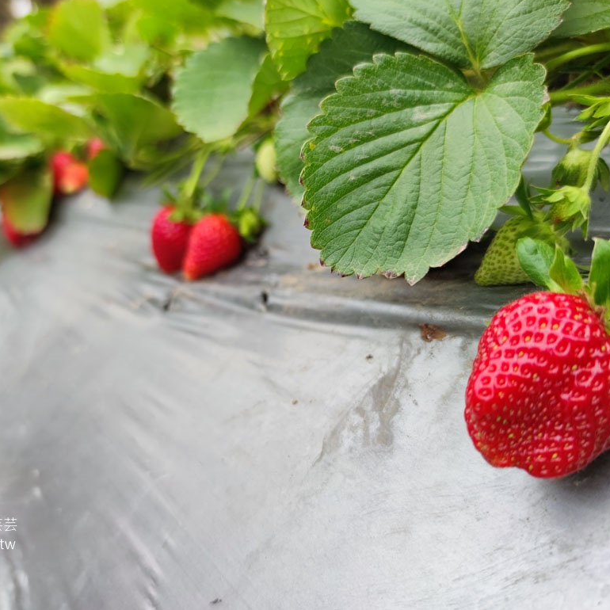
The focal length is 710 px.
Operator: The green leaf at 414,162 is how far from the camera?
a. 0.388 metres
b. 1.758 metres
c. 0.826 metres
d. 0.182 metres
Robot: d.
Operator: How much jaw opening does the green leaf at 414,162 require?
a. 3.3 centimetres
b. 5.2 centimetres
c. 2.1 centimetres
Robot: b.
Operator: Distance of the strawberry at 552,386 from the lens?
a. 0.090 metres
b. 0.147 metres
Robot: b.
